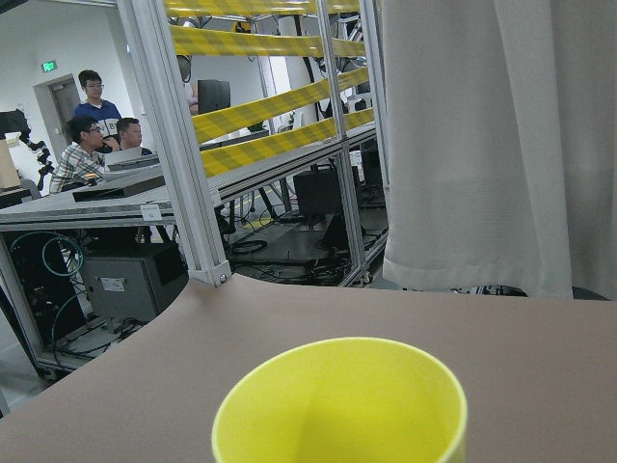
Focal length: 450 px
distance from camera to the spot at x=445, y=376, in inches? roughly 5.5 in
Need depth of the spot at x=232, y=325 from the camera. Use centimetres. roughly 39.7 cm
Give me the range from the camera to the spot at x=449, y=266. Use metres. roughly 0.980 m
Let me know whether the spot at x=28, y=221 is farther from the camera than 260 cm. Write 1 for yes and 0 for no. 0
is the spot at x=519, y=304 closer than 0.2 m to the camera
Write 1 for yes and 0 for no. 0
